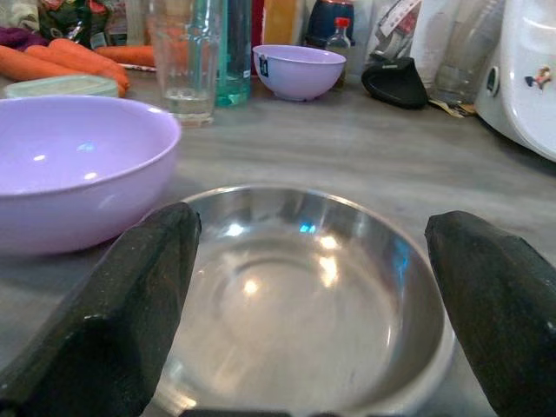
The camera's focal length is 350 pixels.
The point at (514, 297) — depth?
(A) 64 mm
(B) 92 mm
A
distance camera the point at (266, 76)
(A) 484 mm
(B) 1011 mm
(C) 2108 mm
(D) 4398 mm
A
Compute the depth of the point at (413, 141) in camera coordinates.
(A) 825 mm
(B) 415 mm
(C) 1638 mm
B
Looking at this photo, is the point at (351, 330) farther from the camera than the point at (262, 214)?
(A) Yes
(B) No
B
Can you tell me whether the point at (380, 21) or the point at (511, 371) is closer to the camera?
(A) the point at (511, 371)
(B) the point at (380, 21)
A
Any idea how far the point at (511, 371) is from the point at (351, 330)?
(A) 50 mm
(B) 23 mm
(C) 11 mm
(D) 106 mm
D
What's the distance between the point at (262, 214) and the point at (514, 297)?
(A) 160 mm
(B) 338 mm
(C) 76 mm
A
